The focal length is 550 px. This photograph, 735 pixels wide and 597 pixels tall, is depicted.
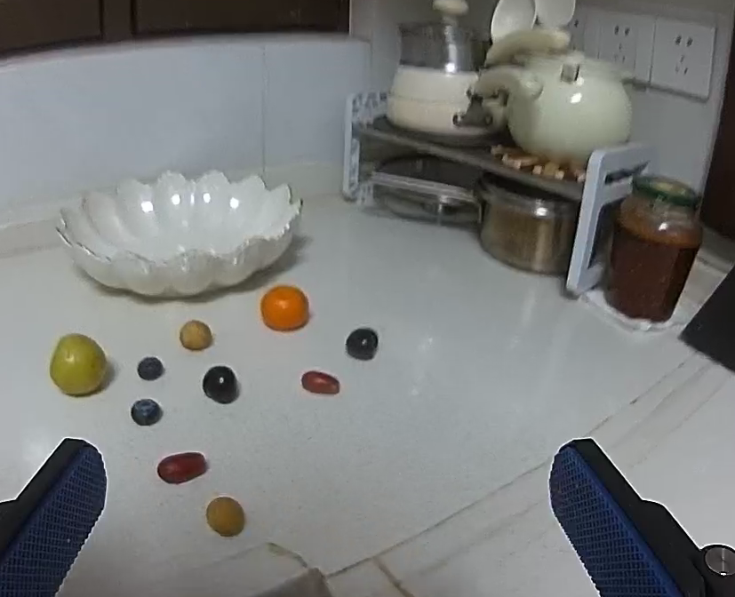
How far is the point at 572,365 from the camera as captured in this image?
479 millimetres

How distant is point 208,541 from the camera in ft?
0.957

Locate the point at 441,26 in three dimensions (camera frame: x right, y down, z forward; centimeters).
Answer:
(10.1, -35.2, 64.5)

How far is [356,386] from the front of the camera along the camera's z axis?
44.1 centimetres

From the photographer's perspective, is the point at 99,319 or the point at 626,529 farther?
the point at 99,319

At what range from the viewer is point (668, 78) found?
1.873 ft

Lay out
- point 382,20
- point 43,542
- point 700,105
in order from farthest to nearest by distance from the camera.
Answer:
point 382,20 → point 700,105 → point 43,542

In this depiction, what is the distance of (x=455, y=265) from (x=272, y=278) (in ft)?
0.725

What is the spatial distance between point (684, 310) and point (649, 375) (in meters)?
0.167

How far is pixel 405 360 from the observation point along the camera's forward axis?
477 millimetres

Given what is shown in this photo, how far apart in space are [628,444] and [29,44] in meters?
0.821

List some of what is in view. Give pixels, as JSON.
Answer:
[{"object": "white scalloped ceramic bowl", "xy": [179, 242]}]

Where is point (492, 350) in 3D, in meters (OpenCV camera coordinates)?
(0.116, 0.048, 0.496)

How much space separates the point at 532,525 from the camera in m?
0.317

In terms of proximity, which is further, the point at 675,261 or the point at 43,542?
the point at 675,261

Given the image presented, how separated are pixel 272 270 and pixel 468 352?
251 millimetres

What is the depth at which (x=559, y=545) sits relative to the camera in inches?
11.86

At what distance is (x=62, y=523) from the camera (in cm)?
8.3
